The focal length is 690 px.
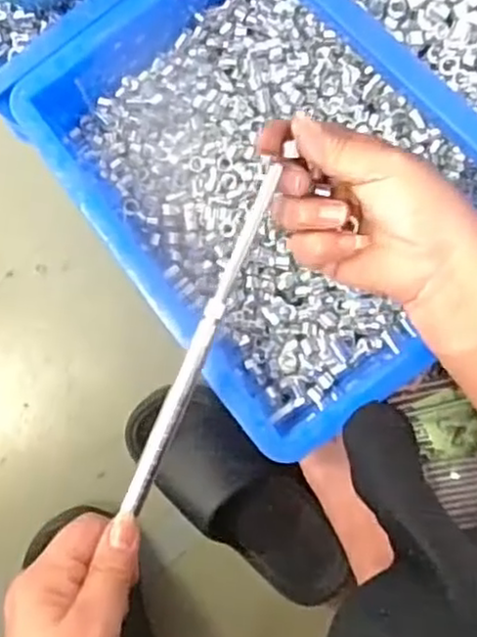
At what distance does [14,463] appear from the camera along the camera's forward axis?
763 millimetres

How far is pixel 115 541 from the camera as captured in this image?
14.83 inches

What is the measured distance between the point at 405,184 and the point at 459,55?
12.9 centimetres

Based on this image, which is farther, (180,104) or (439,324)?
(180,104)

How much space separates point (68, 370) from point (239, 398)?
0.380 m

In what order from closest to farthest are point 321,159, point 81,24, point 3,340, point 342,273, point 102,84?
1. point 321,159
2. point 342,273
3. point 81,24
4. point 102,84
5. point 3,340

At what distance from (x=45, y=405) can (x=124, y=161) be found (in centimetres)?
35.9

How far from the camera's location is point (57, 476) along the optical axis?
0.767 metres

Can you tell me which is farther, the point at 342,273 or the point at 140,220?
the point at 140,220

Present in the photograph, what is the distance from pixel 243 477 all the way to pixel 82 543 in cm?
26.4

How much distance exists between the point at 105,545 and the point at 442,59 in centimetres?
34.9

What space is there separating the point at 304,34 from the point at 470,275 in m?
0.225

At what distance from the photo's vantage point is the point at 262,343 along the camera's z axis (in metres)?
0.494

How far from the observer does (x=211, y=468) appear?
0.639m

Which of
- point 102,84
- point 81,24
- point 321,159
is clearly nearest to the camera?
point 321,159

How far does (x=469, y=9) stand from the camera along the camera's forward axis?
16.37 inches

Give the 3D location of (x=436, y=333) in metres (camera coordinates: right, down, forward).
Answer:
(0.105, 0.007, 0.379)

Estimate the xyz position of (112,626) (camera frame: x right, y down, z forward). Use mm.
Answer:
(-62, 149, 352)

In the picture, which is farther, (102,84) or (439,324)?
(102,84)

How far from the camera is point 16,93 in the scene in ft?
1.467

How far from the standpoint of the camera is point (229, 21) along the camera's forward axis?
49.8 cm

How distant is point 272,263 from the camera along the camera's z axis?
0.498 meters

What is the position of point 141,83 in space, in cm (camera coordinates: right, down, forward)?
(-7.3, -17.7, 50.3)
